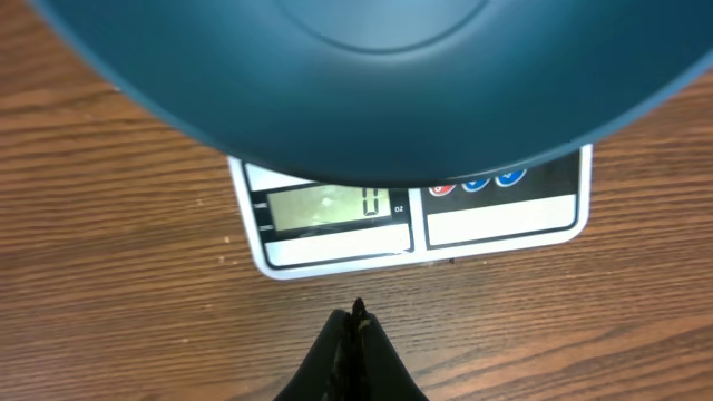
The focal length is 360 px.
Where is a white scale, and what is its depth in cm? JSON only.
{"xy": [325, 228], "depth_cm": 16.2}
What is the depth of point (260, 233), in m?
0.163
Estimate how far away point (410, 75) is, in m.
0.129
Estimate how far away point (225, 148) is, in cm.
7.0
